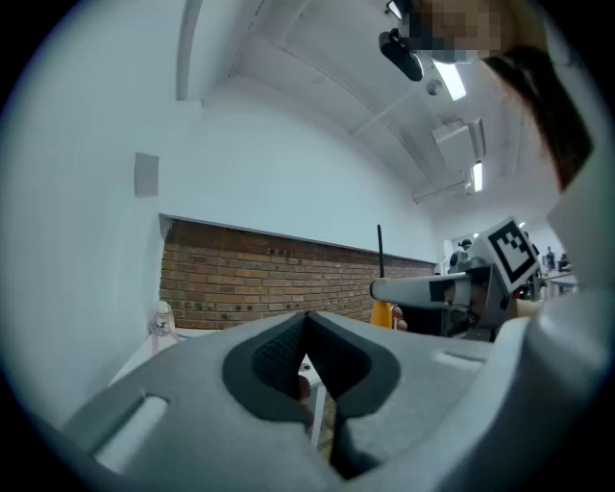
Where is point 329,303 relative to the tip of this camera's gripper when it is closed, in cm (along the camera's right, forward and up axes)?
(19.3, 116.9, -49.7)

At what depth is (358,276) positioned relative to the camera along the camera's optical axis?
1.564m

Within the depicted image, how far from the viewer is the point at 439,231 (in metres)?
3.642

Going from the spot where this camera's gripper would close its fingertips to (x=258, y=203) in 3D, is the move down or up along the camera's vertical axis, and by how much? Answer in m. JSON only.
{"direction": "up", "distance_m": 0.327}

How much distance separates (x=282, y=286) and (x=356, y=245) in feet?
2.724

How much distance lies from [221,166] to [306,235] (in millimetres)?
769

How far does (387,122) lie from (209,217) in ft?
8.472

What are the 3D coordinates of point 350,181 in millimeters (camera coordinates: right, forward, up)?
(493, 1559, 724)

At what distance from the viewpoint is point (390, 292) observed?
0.471 ft

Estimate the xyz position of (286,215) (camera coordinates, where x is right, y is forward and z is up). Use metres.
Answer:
(-0.149, 1.034, 0.205)

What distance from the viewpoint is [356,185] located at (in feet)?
5.291

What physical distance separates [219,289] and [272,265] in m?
0.405

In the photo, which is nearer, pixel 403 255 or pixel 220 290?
pixel 220 290

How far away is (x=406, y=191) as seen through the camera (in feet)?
8.990

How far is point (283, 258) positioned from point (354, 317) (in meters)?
1.010

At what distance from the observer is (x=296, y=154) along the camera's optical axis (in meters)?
1.184

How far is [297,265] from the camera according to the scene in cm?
117.4

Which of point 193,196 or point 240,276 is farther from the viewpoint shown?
point 240,276

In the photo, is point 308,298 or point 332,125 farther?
point 332,125

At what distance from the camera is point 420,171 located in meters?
2.456

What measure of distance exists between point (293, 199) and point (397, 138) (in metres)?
2.175

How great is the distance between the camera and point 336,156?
1.513m

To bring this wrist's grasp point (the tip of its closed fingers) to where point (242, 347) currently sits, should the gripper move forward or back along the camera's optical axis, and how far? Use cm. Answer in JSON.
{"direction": "back", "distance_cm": 5.2}

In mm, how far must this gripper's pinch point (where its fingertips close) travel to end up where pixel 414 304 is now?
103

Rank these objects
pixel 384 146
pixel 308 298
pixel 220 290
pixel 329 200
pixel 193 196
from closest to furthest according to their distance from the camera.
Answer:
pixel 193 196
pixel 220 290
pixel 308 298
pixel 329 200
pixel 384 146

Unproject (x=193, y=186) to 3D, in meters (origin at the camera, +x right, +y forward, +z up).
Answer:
(-0.679, 0.705, 0.341)

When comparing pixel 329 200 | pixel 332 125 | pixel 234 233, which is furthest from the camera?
pixel 332 125
